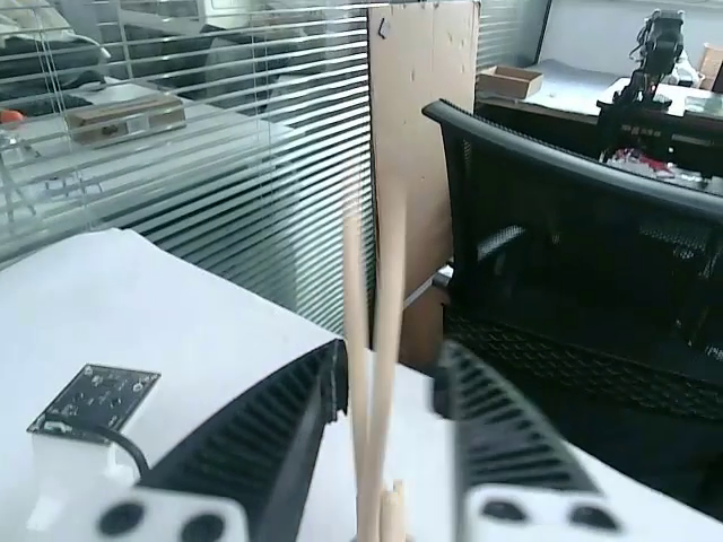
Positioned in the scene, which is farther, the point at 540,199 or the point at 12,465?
the point at 540,199

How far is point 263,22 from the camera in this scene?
87.4 centimetres

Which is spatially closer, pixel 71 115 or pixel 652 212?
pixel 652 212

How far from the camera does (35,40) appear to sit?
62.6 centimetres

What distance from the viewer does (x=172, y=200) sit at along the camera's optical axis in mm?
840

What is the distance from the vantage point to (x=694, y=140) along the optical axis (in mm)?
1068

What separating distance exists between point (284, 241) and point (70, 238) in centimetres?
47.2

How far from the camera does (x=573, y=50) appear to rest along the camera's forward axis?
1.81 metres

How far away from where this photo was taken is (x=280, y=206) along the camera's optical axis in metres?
1.04

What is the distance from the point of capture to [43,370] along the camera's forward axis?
1.497 ft

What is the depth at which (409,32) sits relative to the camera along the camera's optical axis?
1075mm

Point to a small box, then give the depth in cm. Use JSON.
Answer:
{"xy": [508, 82], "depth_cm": 146.9}

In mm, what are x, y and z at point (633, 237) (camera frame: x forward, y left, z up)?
(497, -253, 33)

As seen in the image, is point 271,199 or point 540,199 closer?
point 540,199

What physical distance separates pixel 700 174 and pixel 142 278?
1.23 metres

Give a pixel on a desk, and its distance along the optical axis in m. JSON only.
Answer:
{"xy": [571, 101], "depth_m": 1.434}

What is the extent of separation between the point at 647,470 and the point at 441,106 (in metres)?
0.55

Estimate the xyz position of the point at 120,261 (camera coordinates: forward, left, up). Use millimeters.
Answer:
(611, 301, 12)

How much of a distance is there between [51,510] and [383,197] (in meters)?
1.01
